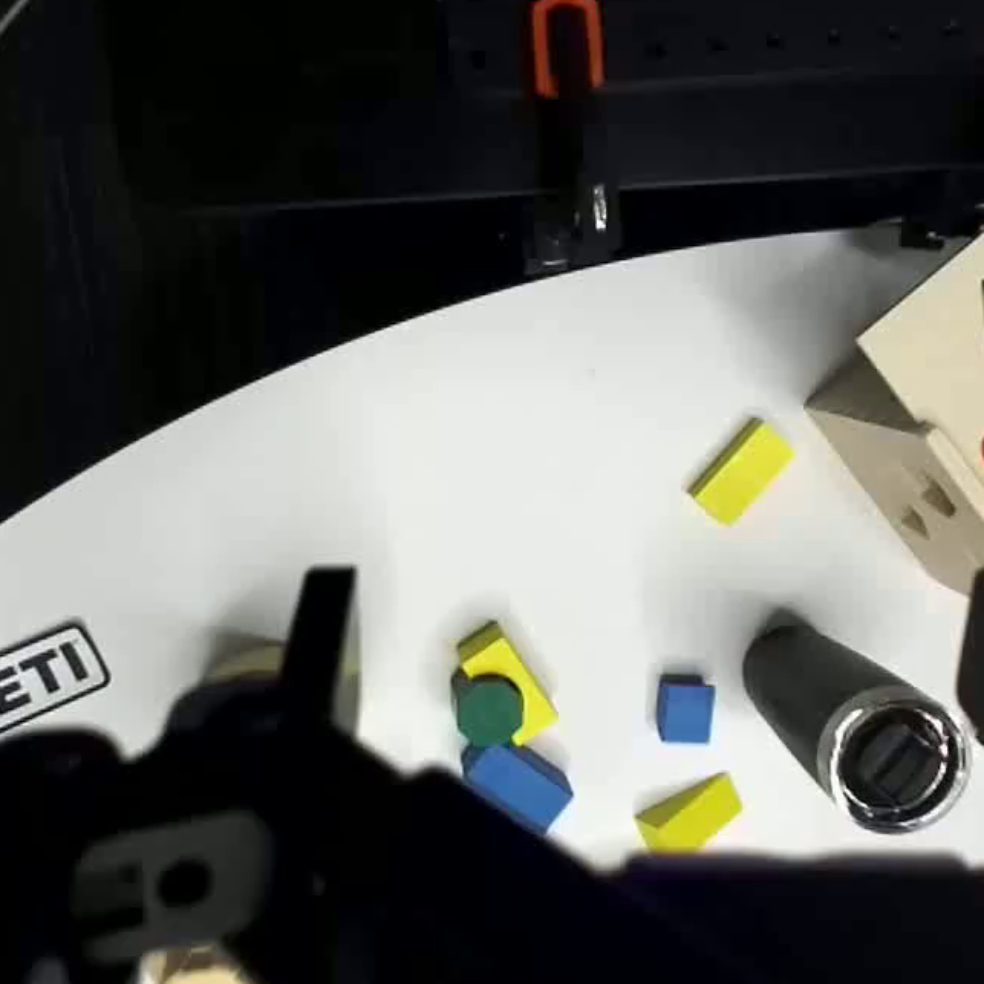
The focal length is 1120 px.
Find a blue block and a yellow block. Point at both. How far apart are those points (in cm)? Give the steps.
Blue block: at (514, 779), depth ≈ 65.7 cm
Yellow block: at (759, 453), depth ≈ 62.6 cm
Gap across the image ≈ 23.3 cm
Depth gap = 65.7 − 62.6 = 3.1 cm
Distance = √(gap across the image² + depth gap²) = √(23.3² + 3.1²) = 23.5 cm
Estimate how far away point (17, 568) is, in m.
0.624
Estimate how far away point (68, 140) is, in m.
1.288
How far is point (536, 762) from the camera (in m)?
0.667
